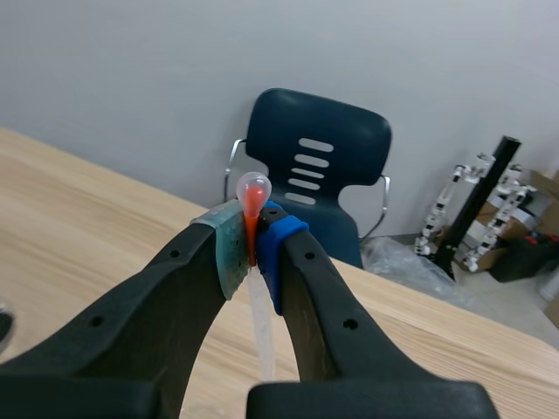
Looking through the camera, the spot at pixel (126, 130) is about 109 cm away.
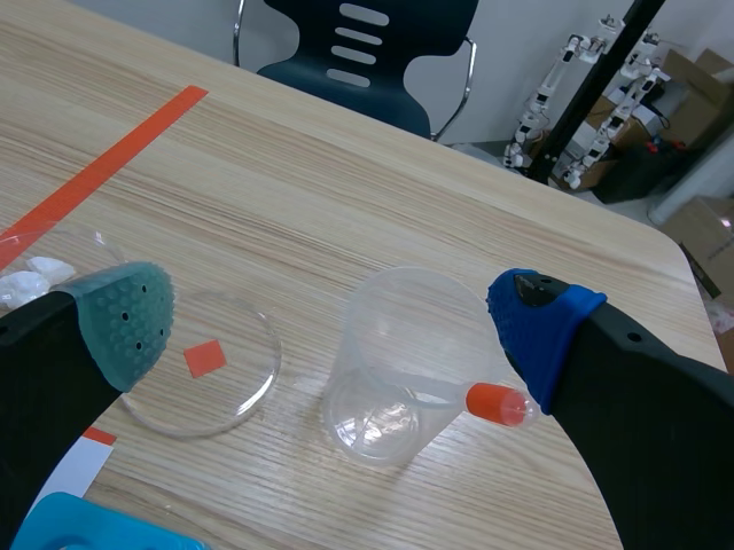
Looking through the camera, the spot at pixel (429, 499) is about 25 cm away.
